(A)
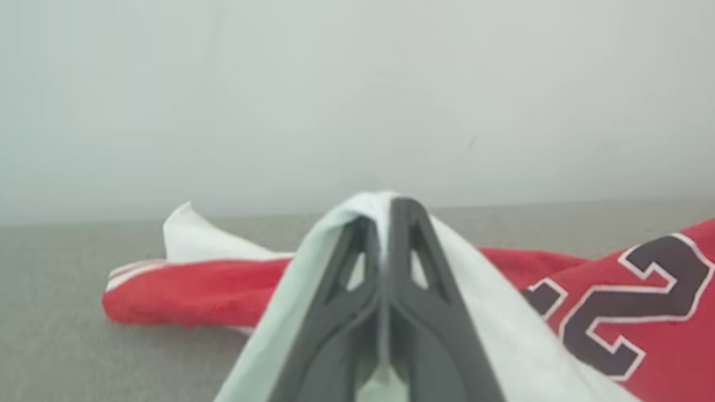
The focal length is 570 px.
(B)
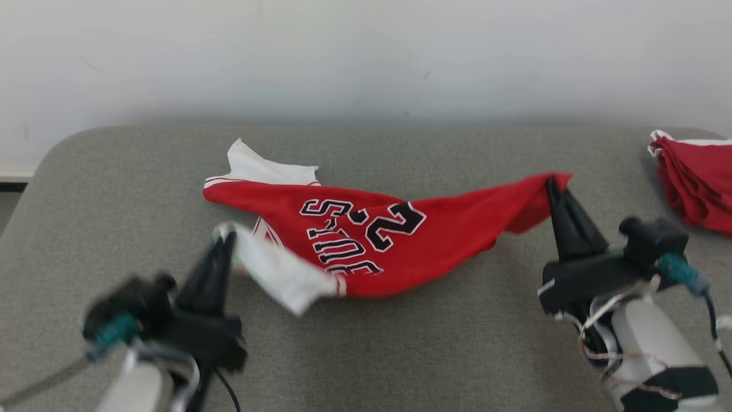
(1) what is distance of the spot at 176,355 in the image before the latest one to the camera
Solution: Somewhere near 13.0in.
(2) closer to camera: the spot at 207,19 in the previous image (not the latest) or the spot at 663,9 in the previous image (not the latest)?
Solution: The spot at 207,19 in the previous image (not the latest), I think.
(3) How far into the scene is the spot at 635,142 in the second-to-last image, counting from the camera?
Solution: Its depth is about 27.0in.
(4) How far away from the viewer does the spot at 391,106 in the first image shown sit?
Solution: The spot at 391,106 in the first image shown sits about 23.9in away.
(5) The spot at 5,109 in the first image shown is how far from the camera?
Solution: Close to 21.2in.
